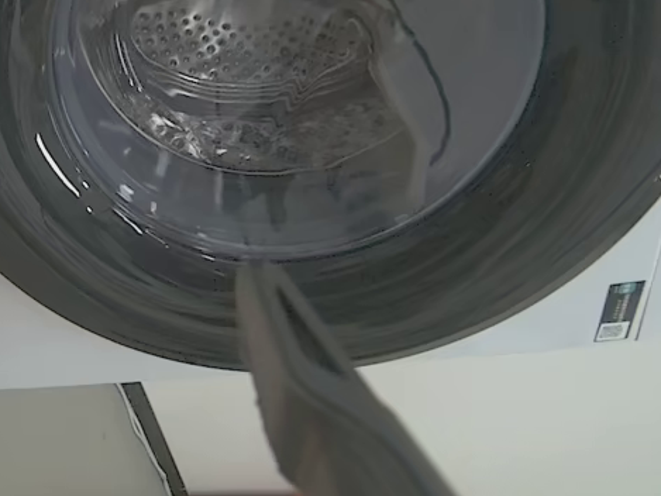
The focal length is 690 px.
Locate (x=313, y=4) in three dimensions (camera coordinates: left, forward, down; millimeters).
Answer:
(11, 476, -162)

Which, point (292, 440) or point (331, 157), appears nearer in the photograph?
point (292, 440)

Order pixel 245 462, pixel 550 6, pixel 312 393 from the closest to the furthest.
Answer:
pixel 312 393 < pixel 550 6 < pixel 245 462

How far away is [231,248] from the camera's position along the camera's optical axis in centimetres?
56.0

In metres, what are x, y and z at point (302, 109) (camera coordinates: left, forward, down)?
(0.021, 0.525, -0.102)

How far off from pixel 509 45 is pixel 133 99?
247 millimetres

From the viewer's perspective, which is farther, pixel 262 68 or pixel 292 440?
pixel 262 68

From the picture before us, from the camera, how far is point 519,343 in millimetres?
669

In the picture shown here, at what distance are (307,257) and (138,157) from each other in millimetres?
154

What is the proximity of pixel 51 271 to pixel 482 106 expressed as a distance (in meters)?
0.33

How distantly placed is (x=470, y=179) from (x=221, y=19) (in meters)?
0.20

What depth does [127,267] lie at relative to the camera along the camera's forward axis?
526 mm

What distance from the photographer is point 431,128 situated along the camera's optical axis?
0.52 meters

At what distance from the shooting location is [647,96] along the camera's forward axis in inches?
18.97

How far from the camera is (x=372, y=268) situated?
55.8 centimetres

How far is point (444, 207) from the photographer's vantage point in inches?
20.99

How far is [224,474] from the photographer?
1979mm

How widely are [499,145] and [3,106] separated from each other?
333 mm

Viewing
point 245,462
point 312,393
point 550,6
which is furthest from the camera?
point 245,462

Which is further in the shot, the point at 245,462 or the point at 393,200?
the point at 245,462

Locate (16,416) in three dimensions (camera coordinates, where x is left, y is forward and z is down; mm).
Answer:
(499, 1048, 281)

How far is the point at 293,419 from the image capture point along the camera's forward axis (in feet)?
0.29
